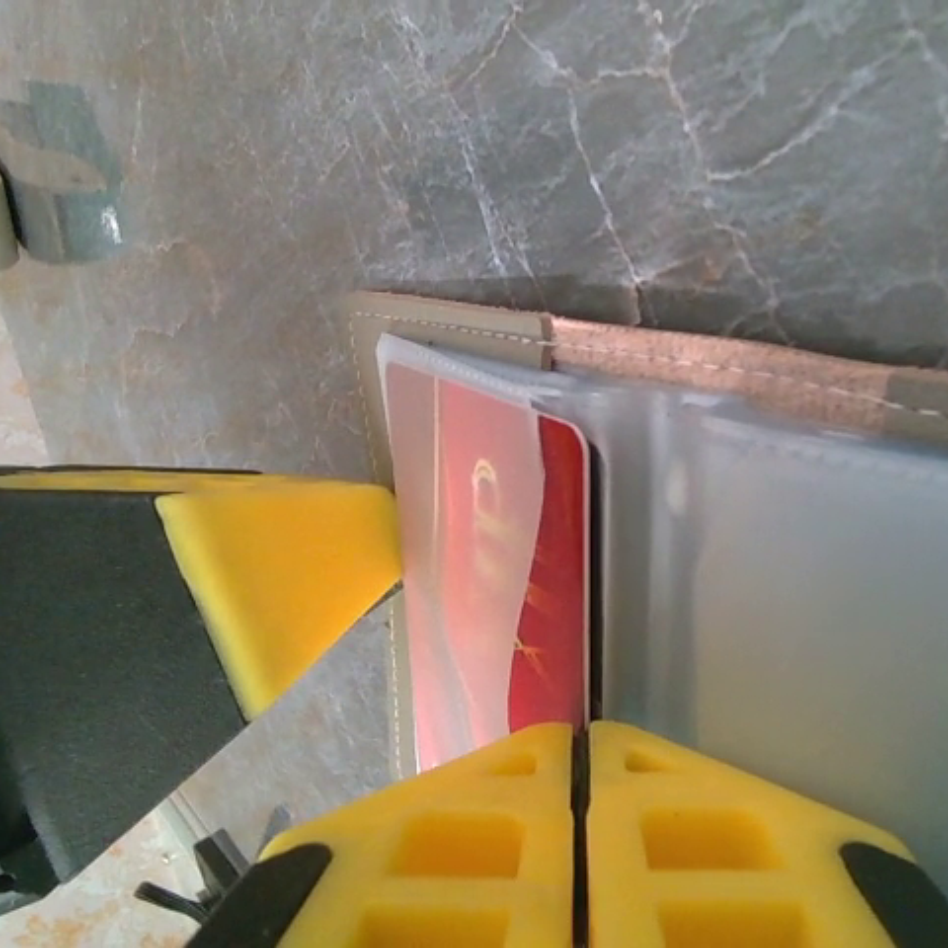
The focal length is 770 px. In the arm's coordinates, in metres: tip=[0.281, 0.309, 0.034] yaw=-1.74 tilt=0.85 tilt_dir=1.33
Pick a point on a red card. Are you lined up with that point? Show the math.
Red card: pixel (532, 573)
Going straight down, the gripper lands at: (636, 725)
Gap right in the image ~ -0.017 m
Gap up in the image ~ 0.016 m
Image right, in the arm's axes = (cos(yaw), sin(yaw)) = (cos(-1.74), sin(-1.74)) = (-0.168, -0.986)
Image up, in the arm's axes = (-sin(yaw), cos(yaw)) = (0.986, -0.168)
Move = gap right * image right + gap up * image up = -0.017 * (-0.168, -0.986) + 0.016 * (0.986, -0.168) = (0.019, 0.014) m
Target = tip + move = (0.281, 0.309) + (0.019, 0.014) = (0.300, 0.323) m
Distance to move = sqrt(0.019**2 + 0.014**2) = 0.024 m
Lined up (within 0.02 m)? 0.024 >= 0.02, so no
